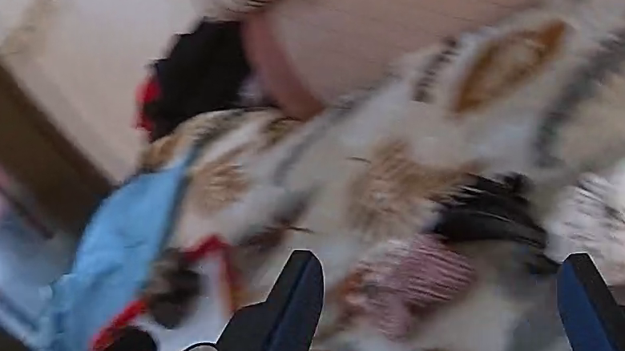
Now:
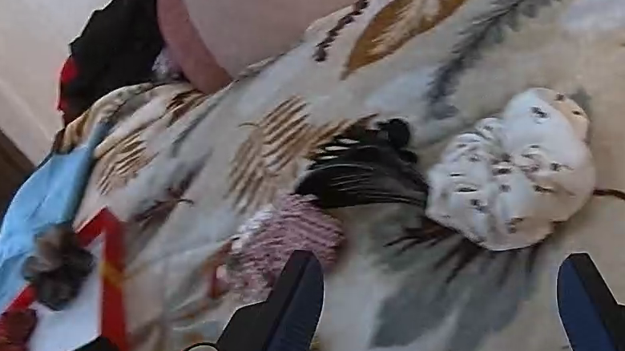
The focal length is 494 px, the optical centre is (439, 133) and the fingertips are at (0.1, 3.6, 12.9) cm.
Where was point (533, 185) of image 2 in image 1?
out of view
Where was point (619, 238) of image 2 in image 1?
out of view
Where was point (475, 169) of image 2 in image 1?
[585, 220]
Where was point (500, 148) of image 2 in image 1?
[606, 204]
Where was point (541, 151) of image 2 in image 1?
out of view
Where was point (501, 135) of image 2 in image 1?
[606, 192]
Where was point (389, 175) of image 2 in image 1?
[510, 219]
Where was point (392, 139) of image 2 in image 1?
[513, 190]
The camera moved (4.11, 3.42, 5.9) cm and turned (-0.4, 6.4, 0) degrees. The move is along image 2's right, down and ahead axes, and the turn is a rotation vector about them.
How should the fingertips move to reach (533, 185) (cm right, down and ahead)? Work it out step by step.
In image 1: out of view, so can't triangulate
Estimated depth ~ 20.7 cm
Right of the camera = (x - centre x) * depth / focal length = (533 - 439) * 20.7 / 494 = 3.9 cm
Down from the camera = (y - centre y) * depth / focal length = (185 - 133) * 20.7 / 494 = 2.2 cm
Offset = (right, down, depth) - fingertips = (3.9, 2.2, 20.7) - (0.1, 3.6, 12.9) = (3.8, -1.4, 7.8) cm
Between the fingers? no
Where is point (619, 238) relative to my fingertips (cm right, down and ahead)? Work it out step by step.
In image 1: out of view, so can't triangulate
Estimated depth ~ 20.1 cm
Right of the camera ~ 7.9 cm
Down from the camera ~ 4.6 cm
Offset = (right, down, depth) - fingertips = (7.9, 4.6, 20.1) - (0.1, 3.6, 12.9) = (7.8, 1.0, 7.2) cm
Between the fingers? no
